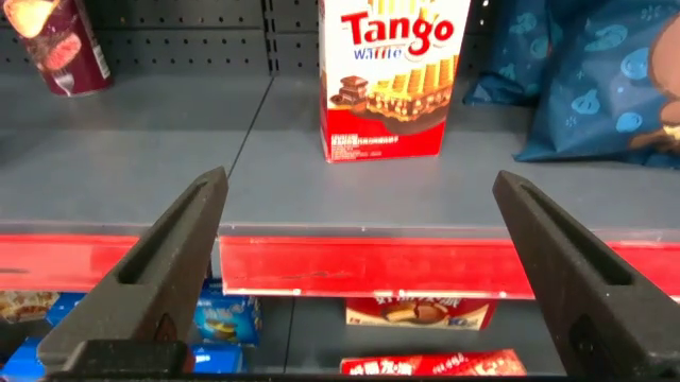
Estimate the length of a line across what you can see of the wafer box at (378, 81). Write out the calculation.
Actual span ~ 11.4 cm
Edge pixels: (321, 81), (454, 81)
Apparent span = 454 - 321 = 133 px
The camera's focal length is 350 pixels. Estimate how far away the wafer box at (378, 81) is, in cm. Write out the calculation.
Depth = focal length * actual span / apparent span = 350 * 11.4 / 133 = 30.0 cm
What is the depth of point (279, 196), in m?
0.29
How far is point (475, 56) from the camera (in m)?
0.48
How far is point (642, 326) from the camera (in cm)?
6.6
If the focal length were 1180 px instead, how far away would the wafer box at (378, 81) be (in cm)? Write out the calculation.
Depth = focal length * actual span / apparent span = 1180 * 11.4 / 133 = 101.1 cm
